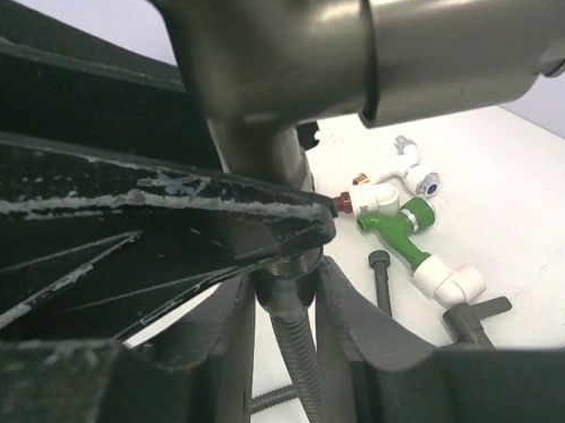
The real-world distance between the spot at (269, 104) and the spot at (75, 51) is approximately 36 mm.
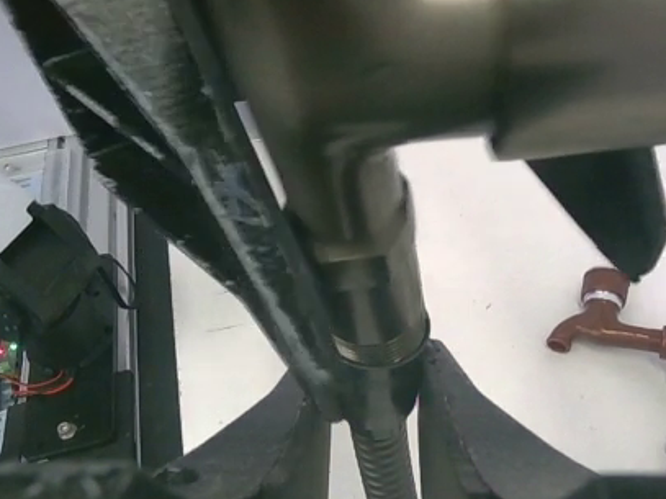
The real-world distance between the spot at (339, 452) and the spot at (337, 262) is approximately 405 mm.
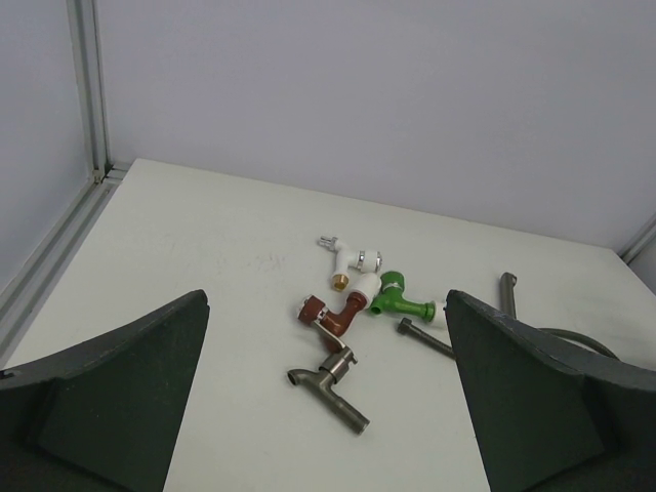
The real-world distance between the spot at (258, 312) and the spot at (466, 196) is approximately 528 mm.
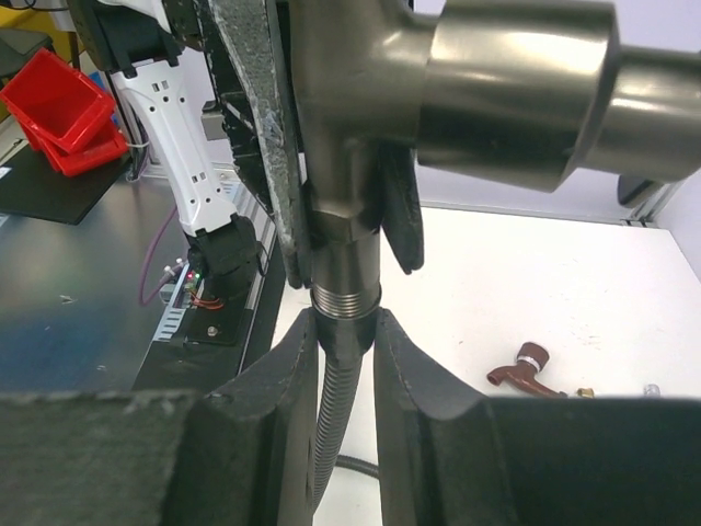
The real-world distance between the spot at (504, 106) and the spot at (600, 56) is approximately 13 mm.
